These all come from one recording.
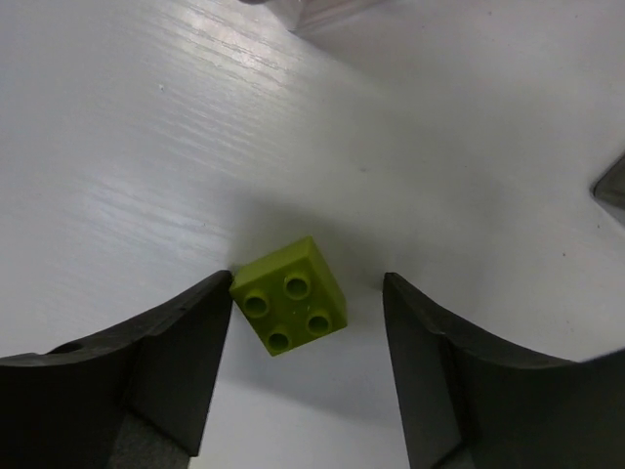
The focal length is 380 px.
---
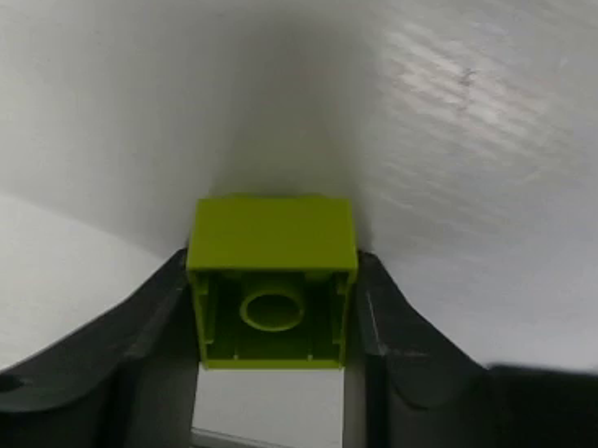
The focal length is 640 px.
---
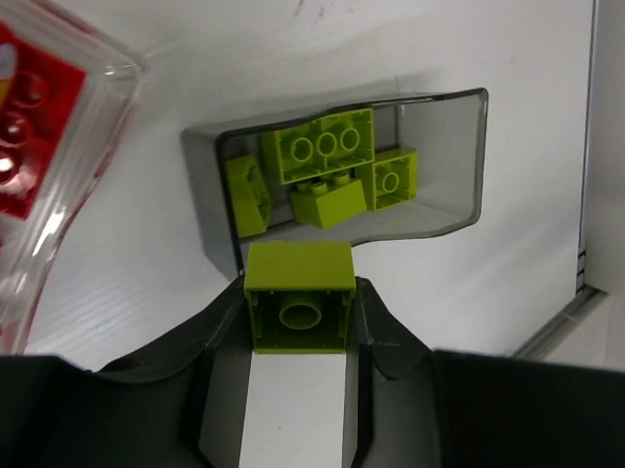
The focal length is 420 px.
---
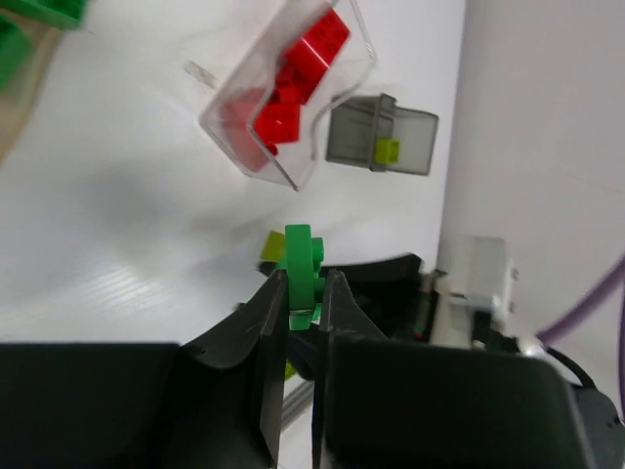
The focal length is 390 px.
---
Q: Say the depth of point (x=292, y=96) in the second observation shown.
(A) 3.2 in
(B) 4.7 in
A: B
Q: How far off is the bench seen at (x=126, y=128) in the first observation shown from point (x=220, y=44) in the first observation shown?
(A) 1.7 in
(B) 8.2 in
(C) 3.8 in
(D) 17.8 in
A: A
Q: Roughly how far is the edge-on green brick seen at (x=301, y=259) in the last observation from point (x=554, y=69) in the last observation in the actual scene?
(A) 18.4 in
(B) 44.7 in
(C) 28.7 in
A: C
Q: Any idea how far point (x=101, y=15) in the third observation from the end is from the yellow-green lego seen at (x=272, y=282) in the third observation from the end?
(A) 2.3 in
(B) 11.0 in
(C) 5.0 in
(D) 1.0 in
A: A
